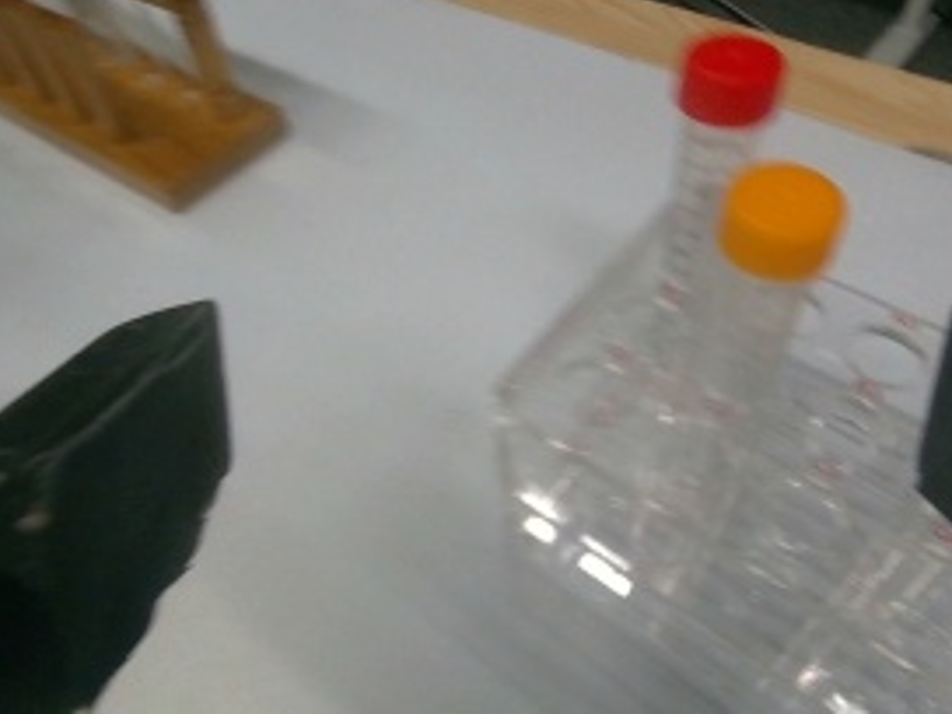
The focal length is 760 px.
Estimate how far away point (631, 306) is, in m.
0.183
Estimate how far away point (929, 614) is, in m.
0.133
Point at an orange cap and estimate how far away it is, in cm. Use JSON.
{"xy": [782, 215], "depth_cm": 12.9}
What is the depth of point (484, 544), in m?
0.218
